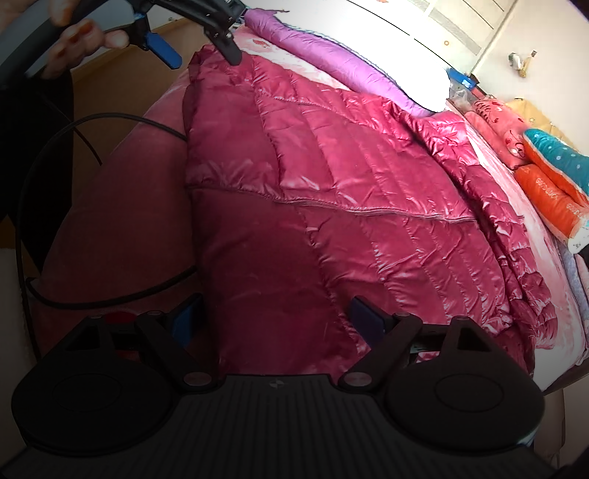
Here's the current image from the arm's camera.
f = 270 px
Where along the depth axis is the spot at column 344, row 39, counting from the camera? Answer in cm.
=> Somewhere near 50.6 cm.
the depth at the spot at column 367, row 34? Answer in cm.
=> Somewhere near 48.9 cm.
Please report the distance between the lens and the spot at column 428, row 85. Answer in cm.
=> I'd estimate 50.0 cm.
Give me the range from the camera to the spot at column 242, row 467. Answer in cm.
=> The camera is 3.4 cm from the spot at column 242, row 467.
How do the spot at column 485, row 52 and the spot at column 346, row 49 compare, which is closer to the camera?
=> The spot at column 346, row 49 is nearer.
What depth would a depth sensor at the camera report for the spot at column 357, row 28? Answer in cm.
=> Approximately 51.0 cm.
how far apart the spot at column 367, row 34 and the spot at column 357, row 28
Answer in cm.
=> That's roughly 4.8 cm.
